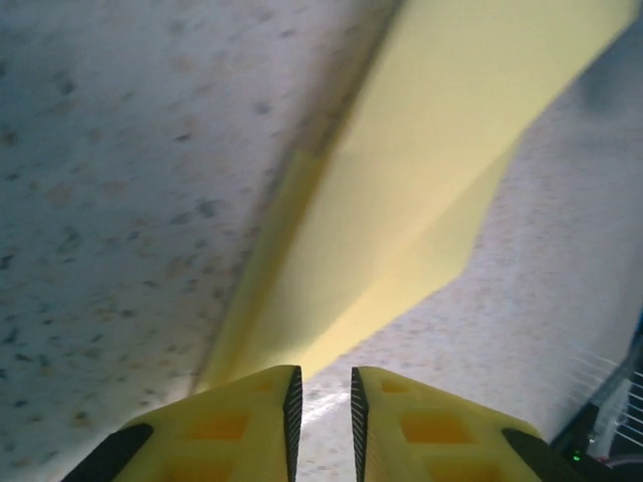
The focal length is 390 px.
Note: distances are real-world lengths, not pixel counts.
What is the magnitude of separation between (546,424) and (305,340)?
32.4 cm

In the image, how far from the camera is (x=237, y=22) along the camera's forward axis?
81mm

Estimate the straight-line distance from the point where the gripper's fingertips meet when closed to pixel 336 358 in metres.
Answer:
0.039

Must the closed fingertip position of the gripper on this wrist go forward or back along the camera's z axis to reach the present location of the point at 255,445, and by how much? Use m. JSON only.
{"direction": "back", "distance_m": 0.034}

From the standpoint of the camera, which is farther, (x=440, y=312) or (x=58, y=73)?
(x=440, y=312)

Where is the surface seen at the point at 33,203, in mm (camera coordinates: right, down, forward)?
(-50, -6, 67)

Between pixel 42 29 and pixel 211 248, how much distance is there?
5.0 centimetres

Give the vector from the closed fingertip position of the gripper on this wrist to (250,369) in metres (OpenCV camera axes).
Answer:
(-0.021, 0.002, 0.015)

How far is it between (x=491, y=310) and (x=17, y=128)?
0.202 m

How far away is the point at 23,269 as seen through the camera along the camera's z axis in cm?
6.9

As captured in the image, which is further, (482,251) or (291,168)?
(482,251)

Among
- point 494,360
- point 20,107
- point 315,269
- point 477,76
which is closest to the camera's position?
point 20,107

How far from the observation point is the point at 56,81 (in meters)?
0.065

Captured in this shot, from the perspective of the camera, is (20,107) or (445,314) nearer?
(20,107)

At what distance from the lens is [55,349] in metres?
0.076

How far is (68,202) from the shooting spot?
7.1cm

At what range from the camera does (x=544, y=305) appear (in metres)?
0.251

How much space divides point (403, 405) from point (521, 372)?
230 mm

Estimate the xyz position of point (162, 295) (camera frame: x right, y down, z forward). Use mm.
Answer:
(-35, 12, 87)

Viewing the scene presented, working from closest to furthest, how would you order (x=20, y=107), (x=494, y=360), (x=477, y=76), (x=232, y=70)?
(x=20, y=107)
(x=232, y=70)
(x=477, y=76)
(x=494, y=360)

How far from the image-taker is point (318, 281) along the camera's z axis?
4.58 inches

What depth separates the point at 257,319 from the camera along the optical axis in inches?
4.16

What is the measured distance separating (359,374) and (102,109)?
73mm

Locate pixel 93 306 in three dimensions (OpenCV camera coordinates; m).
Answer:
(-0.046, 0.013, 0.078)

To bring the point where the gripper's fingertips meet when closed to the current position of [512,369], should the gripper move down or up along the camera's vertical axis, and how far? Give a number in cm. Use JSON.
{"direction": "down", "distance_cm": 4.7}

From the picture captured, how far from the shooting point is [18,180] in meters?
0.065

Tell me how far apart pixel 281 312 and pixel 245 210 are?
33mm
